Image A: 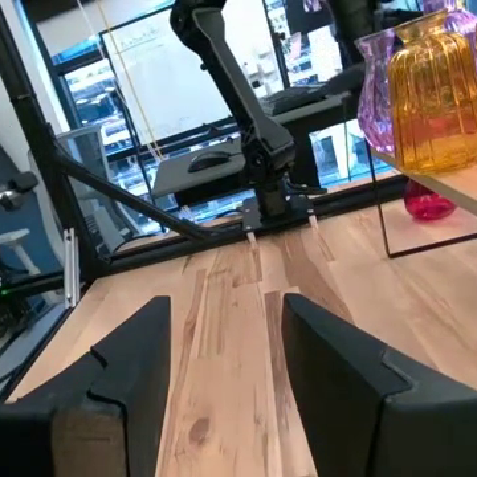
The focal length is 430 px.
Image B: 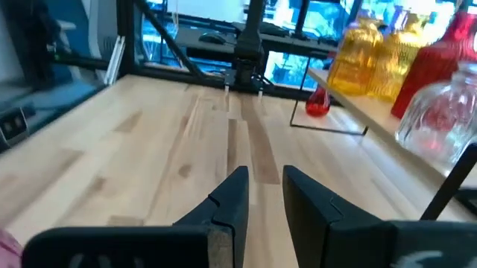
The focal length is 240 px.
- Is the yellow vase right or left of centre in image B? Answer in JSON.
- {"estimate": "right"}
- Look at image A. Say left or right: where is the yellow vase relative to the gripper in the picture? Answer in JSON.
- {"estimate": "right"}
